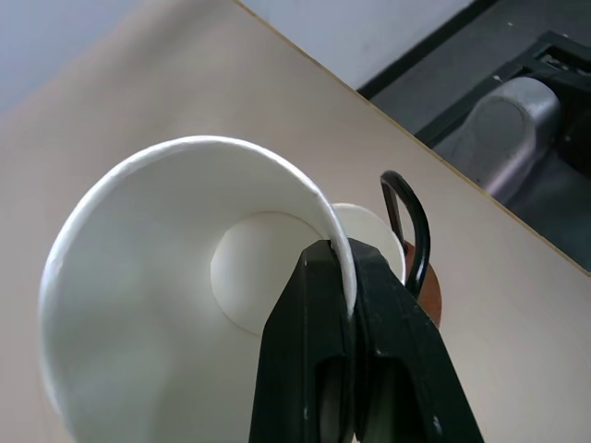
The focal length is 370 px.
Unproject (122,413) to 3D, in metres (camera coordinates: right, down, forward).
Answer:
(-0.038, 0.041, 0.079)

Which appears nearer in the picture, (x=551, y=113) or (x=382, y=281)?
(x=382, y=281)

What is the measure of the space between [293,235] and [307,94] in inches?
9.69

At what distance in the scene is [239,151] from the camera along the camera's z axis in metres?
0.073

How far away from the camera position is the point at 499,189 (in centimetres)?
39.0

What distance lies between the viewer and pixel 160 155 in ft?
0.237

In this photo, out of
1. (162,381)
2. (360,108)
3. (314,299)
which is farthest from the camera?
(360,108)

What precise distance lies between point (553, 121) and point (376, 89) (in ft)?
2.350

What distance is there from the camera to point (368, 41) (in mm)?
890

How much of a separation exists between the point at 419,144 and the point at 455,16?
880 mm

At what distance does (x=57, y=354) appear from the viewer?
0.240ft

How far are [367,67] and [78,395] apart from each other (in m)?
1.006

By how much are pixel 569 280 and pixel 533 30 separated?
3.220ft

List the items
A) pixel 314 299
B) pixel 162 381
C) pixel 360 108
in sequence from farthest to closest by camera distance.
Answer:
pixel 360 108 > pixel 162 381 > pixel 314 299

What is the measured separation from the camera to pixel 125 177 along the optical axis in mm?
73

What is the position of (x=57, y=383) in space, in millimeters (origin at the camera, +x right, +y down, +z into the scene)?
(-48, 32, 71)

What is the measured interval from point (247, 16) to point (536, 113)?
1.049 ft

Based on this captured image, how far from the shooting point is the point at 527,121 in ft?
1.119

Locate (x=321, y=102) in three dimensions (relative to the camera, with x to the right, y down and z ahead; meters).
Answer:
(0.024, -0.113, 0.335)

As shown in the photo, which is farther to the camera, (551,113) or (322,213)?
(551,113)

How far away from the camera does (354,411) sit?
0.212 ft

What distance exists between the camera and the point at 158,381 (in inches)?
3.76
